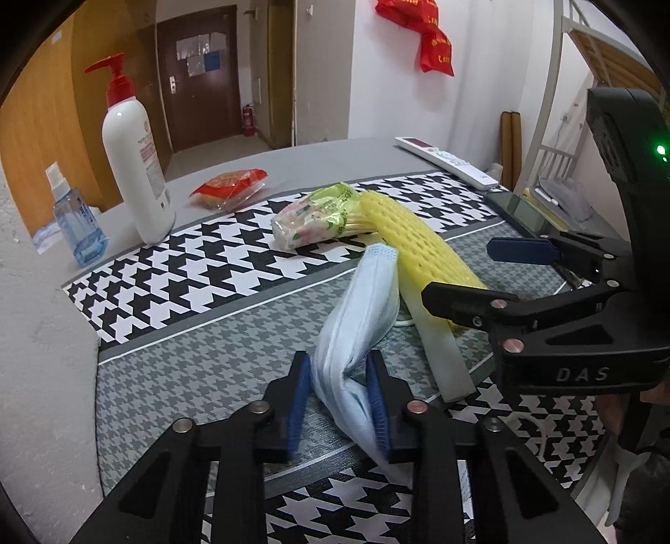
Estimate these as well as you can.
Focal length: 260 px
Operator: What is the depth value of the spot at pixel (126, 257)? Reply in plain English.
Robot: It's 19.7 cm away.
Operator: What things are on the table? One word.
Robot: Sundries
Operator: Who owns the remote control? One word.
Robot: Unknown
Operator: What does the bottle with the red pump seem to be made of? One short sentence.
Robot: It seems to be made of plastic.
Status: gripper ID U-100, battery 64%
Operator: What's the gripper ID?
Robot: U-100
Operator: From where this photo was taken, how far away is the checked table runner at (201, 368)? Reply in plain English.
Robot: It's roughly 13.4 cm from the lens.
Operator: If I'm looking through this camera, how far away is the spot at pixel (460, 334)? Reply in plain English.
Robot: Somewhere near 15.5 cm.
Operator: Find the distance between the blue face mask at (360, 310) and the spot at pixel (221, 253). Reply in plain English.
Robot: ~13.9 cm
